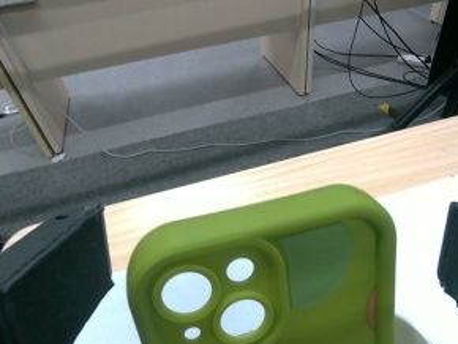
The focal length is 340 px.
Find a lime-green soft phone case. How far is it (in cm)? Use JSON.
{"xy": [261, 280], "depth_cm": 9.2}
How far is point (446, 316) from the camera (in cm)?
20.8
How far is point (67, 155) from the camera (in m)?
1.49
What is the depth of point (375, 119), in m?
1.52
